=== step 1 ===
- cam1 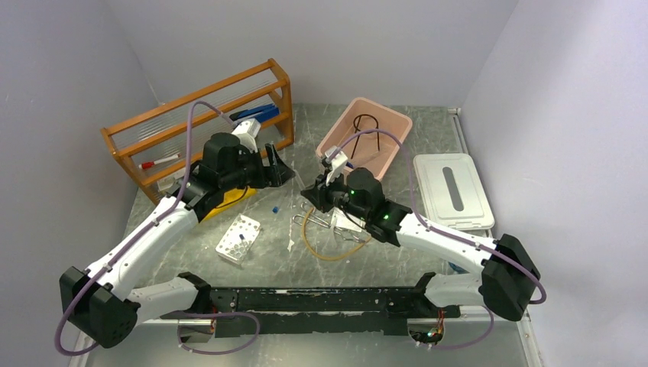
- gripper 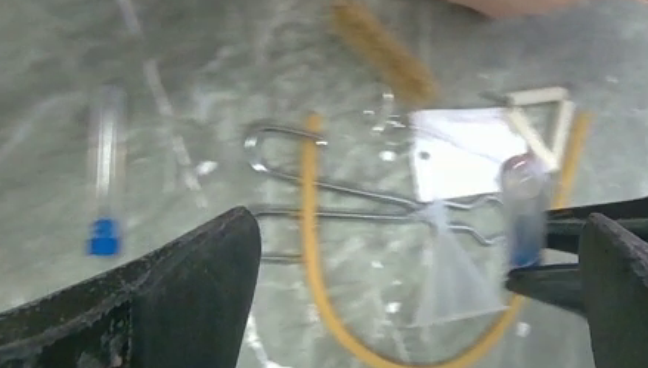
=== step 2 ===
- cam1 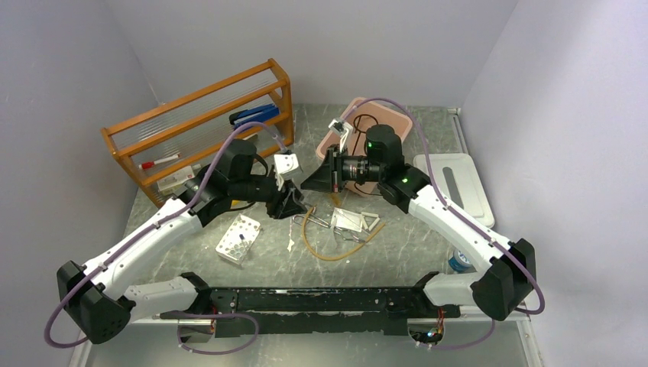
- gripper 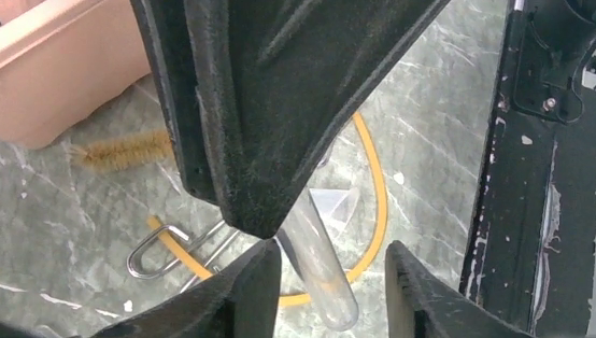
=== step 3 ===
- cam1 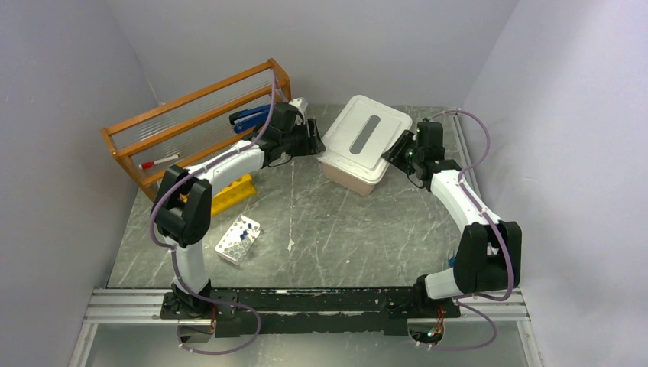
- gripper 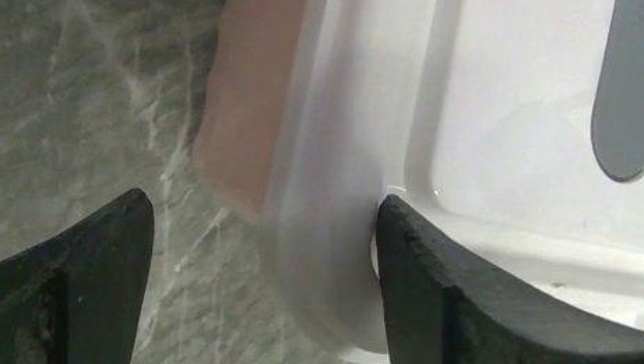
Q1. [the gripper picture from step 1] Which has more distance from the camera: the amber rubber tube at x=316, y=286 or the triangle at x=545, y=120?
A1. The triangle

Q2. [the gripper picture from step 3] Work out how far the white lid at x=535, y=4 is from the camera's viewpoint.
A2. About 0.170 meters

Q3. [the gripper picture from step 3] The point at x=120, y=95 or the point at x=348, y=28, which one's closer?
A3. The point at x=348, y=28

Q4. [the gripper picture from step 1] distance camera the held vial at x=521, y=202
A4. About 0.189 meters

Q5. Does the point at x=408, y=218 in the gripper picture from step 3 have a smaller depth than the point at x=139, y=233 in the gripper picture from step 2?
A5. Yes

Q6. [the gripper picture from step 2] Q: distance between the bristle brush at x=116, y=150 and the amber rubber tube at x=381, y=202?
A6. About 0.224 meters

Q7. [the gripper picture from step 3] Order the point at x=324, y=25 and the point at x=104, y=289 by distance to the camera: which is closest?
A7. The point at x=104, y=289

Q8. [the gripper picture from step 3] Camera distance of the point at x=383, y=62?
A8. About 0.152 meters

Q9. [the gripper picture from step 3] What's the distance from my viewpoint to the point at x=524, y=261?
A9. About 0.179 meters

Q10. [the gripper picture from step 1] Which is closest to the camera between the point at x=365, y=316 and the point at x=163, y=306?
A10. The point at x=163, y=306

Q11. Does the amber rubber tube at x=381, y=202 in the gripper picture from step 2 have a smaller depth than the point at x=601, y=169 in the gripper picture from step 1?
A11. Yes

